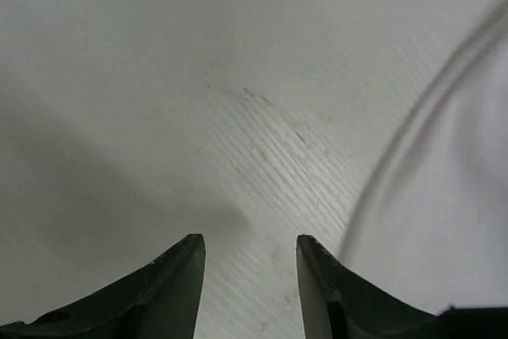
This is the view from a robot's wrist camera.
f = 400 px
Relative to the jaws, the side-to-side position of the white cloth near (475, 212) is 12 centimetres to the right.
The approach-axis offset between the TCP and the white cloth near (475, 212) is 5 centimetres.
